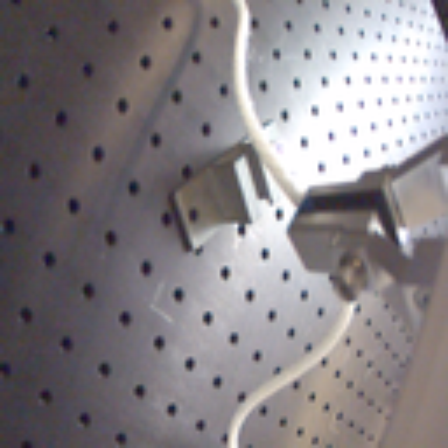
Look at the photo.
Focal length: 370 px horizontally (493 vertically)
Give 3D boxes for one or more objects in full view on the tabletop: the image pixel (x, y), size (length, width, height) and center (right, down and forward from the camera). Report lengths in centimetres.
1. gray metal bracket: [229, 190]; [5.3, 3.2, 2.9]; [0.1, -1.2, 21.8] cm

